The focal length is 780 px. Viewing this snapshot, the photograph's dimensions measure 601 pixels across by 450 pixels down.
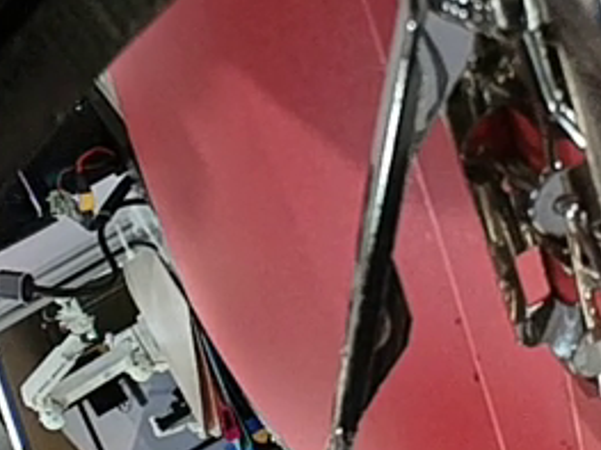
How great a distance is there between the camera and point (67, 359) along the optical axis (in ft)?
4.87

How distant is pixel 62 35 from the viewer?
6.5 centimetres

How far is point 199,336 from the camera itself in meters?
0.91

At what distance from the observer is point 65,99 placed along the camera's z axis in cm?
7.0

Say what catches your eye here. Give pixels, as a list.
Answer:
- shiny metal clip (572,94)

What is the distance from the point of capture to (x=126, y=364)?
154.1 centimetres

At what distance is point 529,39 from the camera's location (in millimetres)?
65
